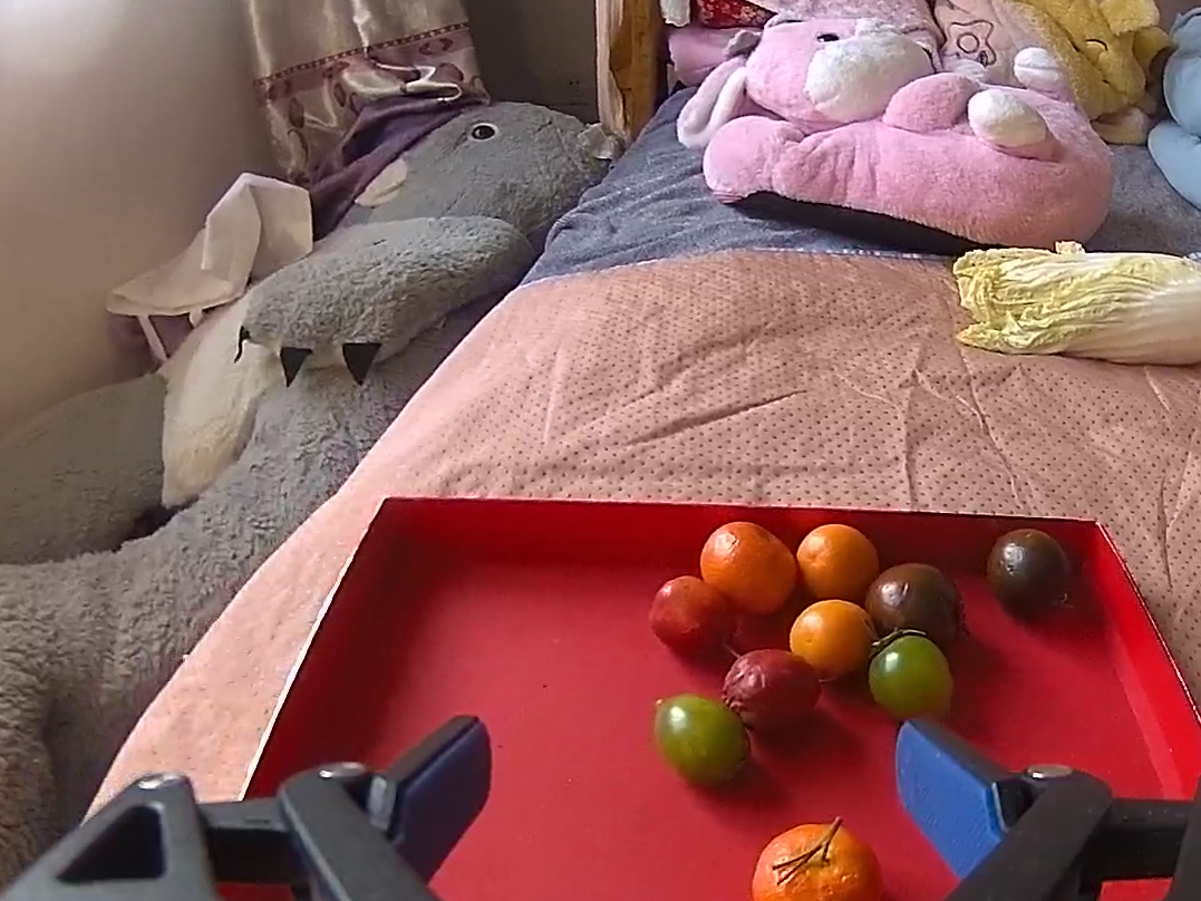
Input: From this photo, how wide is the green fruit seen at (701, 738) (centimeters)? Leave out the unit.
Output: 4
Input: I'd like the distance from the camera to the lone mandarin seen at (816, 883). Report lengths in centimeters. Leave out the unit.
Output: 22
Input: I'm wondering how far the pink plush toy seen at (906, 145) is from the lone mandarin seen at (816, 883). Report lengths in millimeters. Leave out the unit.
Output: 572
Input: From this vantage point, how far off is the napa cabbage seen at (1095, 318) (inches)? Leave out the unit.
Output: 20
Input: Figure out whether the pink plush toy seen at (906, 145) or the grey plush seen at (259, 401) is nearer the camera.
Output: pink plush toy
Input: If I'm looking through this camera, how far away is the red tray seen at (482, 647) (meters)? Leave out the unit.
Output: 0.33
